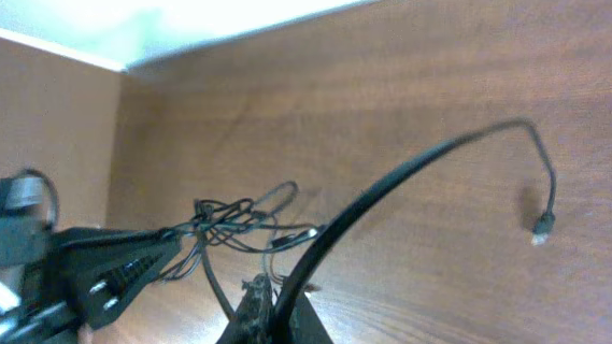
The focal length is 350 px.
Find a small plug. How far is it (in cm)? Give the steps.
Pixel: (546, 219)
Edges: (534, 245), (551, 212)
Span in pixels = sqrt((551 - 534)^2 + (245 - 212)^2) = 37 px
True span ≈ 3.4 cm
Distance = focal length * true span / span in pixels = 350 * 3.4 / 37 = 32.2 cm
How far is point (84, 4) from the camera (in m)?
0.581
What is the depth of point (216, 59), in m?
0.667
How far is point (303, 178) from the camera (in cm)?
50.3
